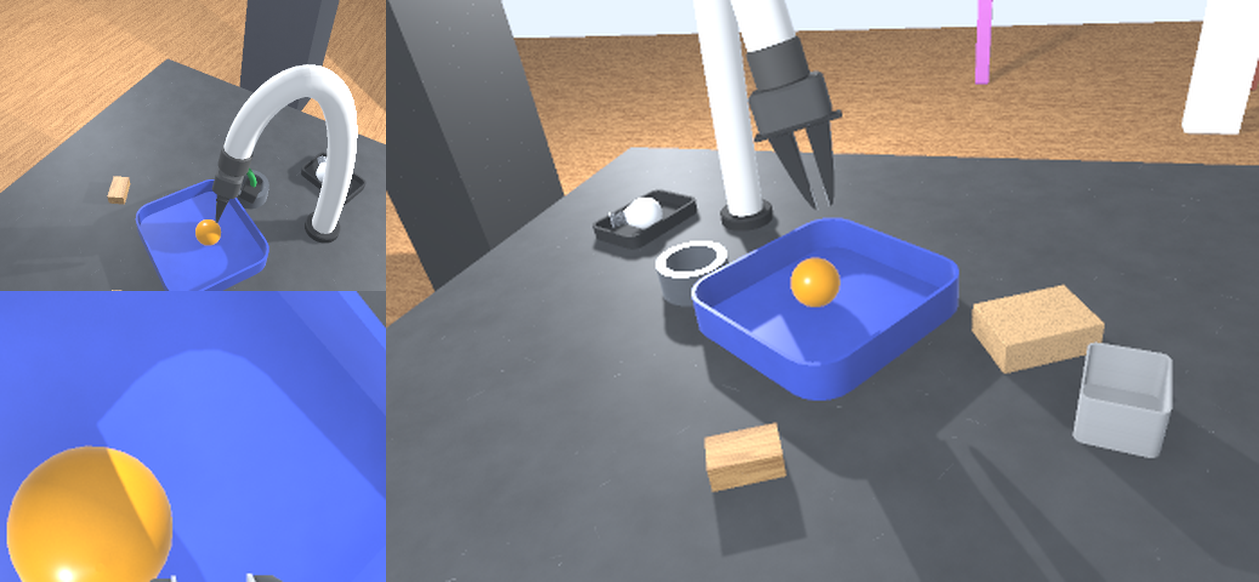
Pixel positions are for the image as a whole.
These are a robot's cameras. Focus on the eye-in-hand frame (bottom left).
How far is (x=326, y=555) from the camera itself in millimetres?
279

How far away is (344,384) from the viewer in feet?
0.837

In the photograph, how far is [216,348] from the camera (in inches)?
9.11

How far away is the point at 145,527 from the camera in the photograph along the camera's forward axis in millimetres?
178

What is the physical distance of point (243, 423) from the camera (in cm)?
24.5

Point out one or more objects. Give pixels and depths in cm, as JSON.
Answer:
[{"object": "ball", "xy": [89, 529], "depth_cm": 16.8}, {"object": "bin", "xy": [38, 355], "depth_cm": 20.9}]

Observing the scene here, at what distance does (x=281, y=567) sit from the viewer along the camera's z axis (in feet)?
0.893

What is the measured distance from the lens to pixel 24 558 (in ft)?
0.569
